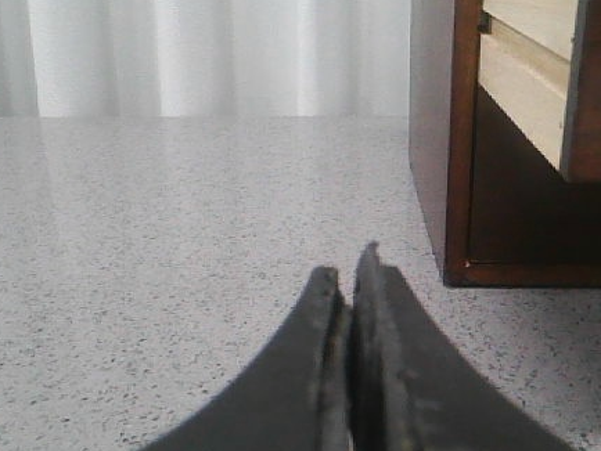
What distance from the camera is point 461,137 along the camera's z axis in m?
0.345

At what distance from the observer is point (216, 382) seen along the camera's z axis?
0.996ft

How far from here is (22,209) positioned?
520 millimetres

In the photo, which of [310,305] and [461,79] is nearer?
[310,305]

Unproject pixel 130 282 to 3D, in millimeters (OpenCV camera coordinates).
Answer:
(-95, 32, 400)

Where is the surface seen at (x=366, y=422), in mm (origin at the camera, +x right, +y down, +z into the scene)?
(9, 25, 90)

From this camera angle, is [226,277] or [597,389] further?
[226,277]

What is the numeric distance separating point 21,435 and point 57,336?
0.240 ft

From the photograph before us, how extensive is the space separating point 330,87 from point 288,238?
374mm

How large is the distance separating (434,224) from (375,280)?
0.311 metres

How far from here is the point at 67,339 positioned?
13.59 inches

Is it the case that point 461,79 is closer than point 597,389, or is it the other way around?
point 597,389

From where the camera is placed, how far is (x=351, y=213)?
487mm

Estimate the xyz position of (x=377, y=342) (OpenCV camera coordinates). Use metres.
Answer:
(0.010, 0.015, 0.090)

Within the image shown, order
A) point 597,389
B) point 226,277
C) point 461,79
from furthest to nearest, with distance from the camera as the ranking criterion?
point 226,277 > point 461,79 > point 597,389

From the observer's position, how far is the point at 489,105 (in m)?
0.335

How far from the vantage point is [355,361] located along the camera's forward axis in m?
0.105

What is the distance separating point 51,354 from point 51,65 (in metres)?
0.543

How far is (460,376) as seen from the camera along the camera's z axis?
77 mm

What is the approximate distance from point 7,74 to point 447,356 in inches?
32.22

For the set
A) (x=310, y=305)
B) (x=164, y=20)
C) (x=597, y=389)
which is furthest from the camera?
(x=164, y=20)

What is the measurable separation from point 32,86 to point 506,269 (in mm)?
630

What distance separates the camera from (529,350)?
0.316 m
